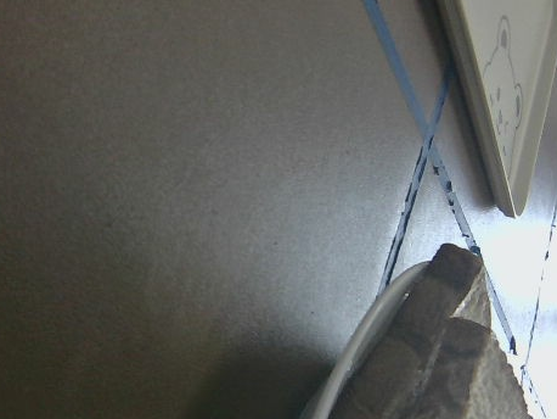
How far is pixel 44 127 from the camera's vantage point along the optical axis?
117mm

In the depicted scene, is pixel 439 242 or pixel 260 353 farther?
pixel 439 242

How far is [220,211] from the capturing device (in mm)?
165

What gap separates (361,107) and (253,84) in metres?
0.073

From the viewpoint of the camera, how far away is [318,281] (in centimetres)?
21.5

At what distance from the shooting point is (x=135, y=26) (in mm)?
135

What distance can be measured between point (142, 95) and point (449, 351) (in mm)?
128

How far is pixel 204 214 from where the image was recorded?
0.159 meters

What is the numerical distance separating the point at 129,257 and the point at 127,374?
0.030 meters

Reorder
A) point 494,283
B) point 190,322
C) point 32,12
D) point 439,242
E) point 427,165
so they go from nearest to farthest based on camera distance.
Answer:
point 32,12 → point 190,322 → point 427,165 → point 439,242 → point 494,283

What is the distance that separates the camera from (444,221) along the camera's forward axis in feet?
1.093

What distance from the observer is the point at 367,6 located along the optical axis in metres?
0.233

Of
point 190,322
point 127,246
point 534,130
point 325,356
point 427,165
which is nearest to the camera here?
point 127,246

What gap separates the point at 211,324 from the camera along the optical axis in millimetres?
164

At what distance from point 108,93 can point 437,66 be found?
0.708 ft

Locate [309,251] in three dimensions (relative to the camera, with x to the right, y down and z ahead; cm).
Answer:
(1.1, 1.6, 20.8)

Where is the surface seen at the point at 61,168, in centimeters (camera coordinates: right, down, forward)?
(-4.7, -0.9, 12.1)

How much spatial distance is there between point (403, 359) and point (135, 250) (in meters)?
0.102

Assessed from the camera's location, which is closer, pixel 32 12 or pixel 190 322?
pixel 32 12

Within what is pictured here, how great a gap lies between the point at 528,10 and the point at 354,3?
29.8 centimetres

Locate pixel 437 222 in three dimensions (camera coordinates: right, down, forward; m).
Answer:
(0.089, 0.007, 0.321)

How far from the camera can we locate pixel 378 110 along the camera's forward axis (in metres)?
0.248

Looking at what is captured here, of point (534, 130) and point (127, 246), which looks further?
point (534, 130)
